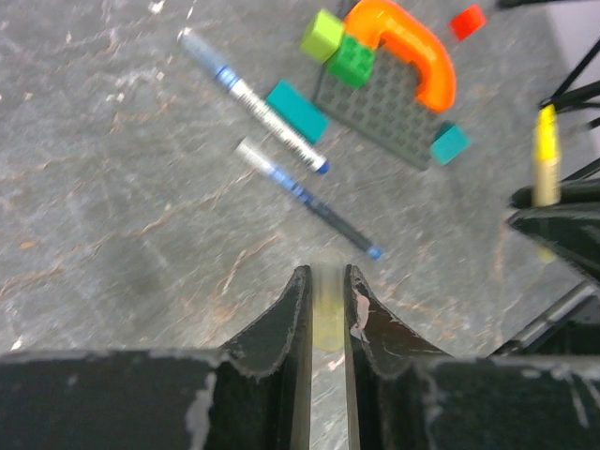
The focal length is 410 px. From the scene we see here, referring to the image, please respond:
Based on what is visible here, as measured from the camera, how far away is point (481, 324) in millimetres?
378

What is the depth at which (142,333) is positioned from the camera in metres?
0.242

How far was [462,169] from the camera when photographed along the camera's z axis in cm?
41.1

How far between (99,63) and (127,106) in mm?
30

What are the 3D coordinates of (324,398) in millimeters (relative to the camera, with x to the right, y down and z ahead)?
(18, 124, 287)

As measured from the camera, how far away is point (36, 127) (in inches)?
9.38

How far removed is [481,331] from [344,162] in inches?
8.32

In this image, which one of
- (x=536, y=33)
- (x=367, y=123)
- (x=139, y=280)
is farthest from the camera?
(x=536, y=33)

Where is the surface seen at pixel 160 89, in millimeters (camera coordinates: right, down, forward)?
(-91, -90, 276)

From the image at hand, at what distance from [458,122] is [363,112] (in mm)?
140

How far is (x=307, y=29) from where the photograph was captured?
0.336 m

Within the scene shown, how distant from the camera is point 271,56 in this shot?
0.324m

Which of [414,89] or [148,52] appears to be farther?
[414,89]

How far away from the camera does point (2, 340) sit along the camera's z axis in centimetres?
21.2

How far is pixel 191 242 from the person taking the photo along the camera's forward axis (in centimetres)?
26.5

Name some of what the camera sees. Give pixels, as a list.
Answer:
- short pale yellow pen cap [331, 313]

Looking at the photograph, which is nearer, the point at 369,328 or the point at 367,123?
the point at 369,328
